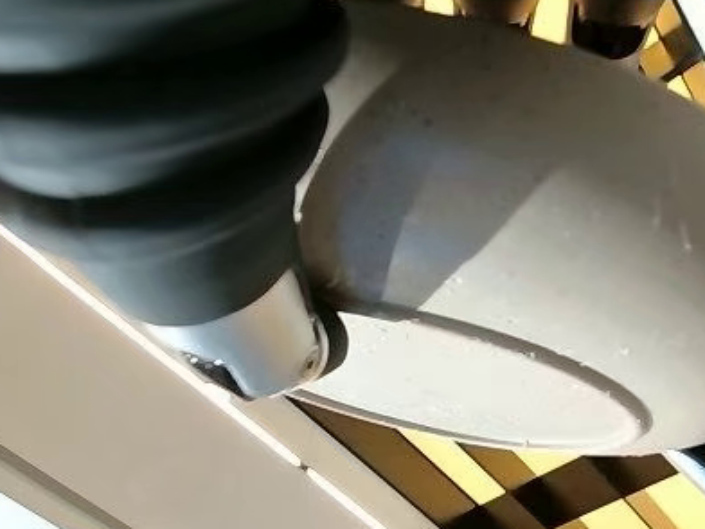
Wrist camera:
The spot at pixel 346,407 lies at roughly 160 mm from the camera.
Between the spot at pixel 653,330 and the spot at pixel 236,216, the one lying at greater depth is the spot at pixel 653,330.
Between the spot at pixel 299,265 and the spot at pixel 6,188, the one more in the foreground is the spot at pixel 6,188.
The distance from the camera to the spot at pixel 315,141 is 68 mm.
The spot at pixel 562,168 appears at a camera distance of 90 mm.
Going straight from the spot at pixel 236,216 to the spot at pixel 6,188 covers 25 mm.
